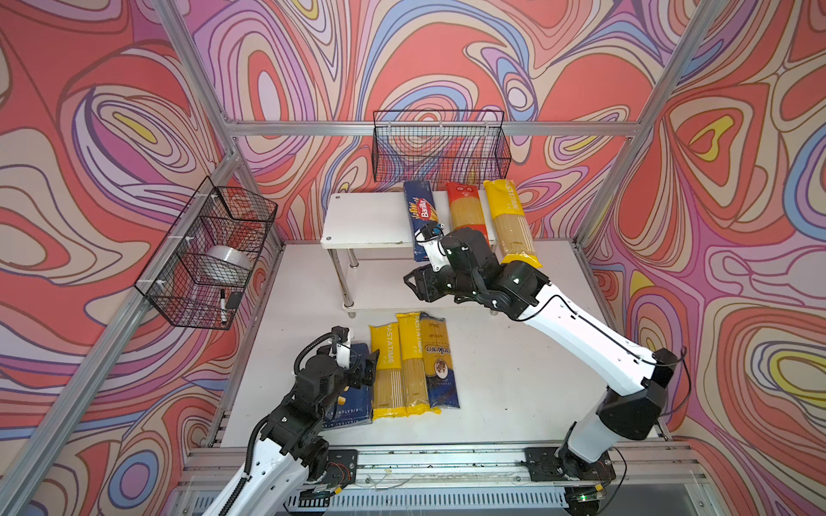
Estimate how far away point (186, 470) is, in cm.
75.6
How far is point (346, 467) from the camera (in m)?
0.738
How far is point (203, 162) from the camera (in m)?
0.843
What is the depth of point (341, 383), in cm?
66.9
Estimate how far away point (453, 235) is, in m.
0.534
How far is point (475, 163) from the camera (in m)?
1.047
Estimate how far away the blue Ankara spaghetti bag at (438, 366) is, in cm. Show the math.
Actual size ≈ 24.1 cm
Opposite edges: (431, 324), (445, 407)
Apparent size = √((445 − 431)² + (407 − 324)²) = 84 px
Focal length ≈ 320 px
Distance = focal length × actual size ÷ apparent size = 320 × 24.1 ÷ 84 = 91.8 cm
